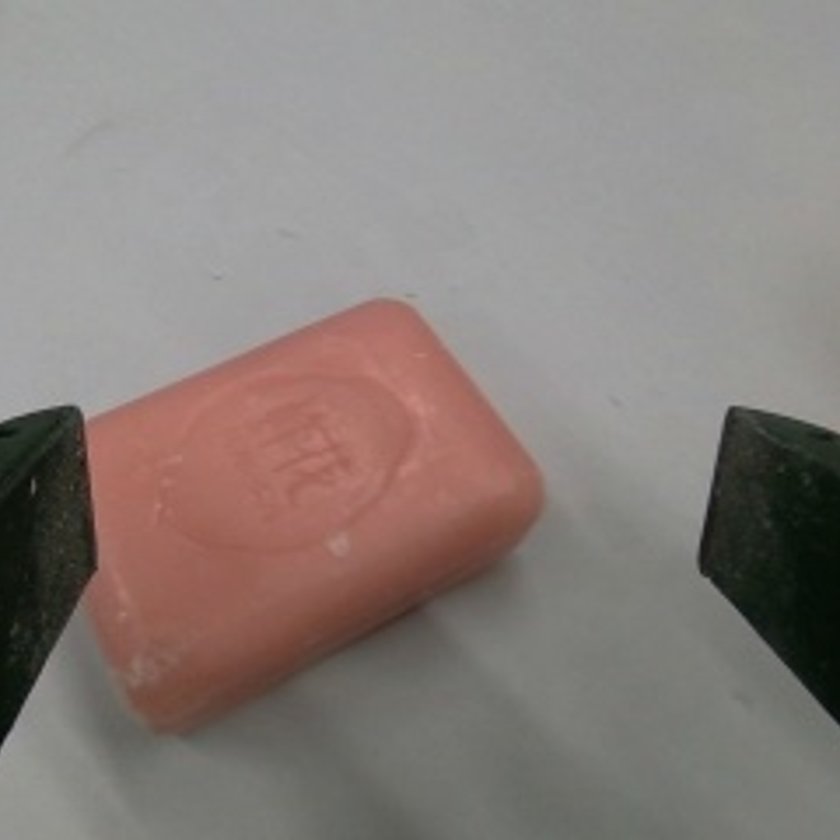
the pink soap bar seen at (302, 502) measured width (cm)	7.5
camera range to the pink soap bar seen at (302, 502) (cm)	12.5
